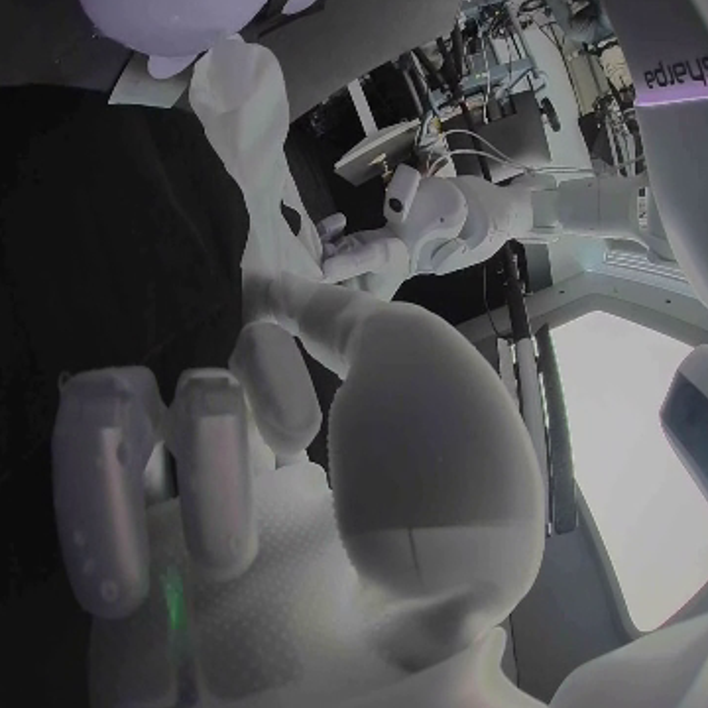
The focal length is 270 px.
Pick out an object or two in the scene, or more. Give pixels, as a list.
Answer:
- mask (246, 132)

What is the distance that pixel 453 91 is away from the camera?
634mm

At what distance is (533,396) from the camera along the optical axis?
489mm

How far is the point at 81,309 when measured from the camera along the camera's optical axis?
1.151 ft

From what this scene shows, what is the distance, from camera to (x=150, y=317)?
20.80 inches

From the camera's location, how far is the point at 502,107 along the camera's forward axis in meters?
1.070

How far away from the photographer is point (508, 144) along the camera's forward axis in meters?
1.114

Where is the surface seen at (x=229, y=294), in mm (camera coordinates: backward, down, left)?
(-830, -166, 426)

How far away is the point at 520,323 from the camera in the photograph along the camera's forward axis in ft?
1.916

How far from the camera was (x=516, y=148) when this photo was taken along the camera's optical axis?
1.105 metres
